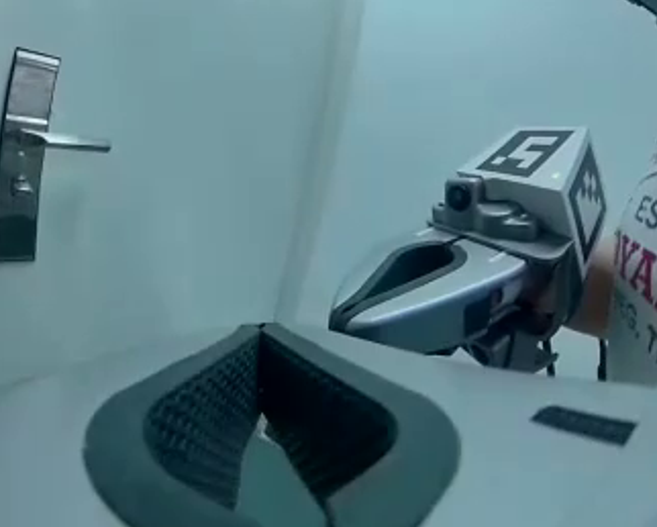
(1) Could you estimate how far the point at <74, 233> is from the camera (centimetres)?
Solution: Roughly 42.4 cm
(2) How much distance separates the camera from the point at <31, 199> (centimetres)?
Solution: Roughly 33.3 cm
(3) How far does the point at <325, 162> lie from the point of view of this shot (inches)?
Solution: Roughly 38.1 in
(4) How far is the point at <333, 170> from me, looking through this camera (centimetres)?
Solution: Roughly 96.3 cm
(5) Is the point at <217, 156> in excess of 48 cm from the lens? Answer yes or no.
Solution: Yes
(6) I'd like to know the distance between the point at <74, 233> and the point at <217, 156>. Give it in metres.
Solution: Roughly 0.350 m
